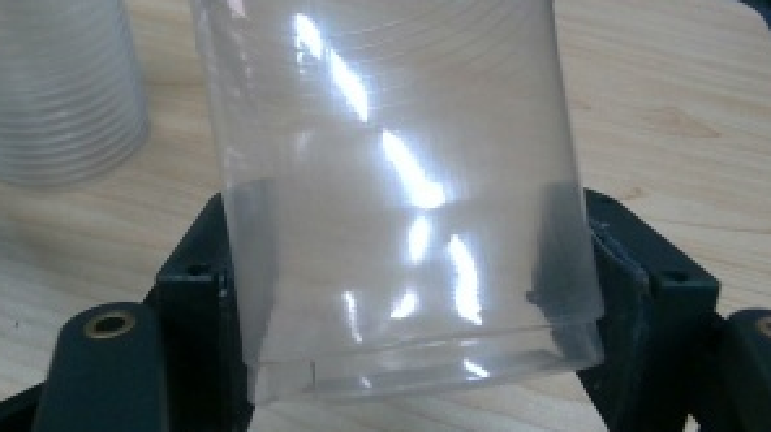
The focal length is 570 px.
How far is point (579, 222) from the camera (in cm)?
7.7
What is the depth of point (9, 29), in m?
0.173
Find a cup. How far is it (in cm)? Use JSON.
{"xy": [418, 287], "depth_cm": 7.0}
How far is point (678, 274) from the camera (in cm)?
7.2
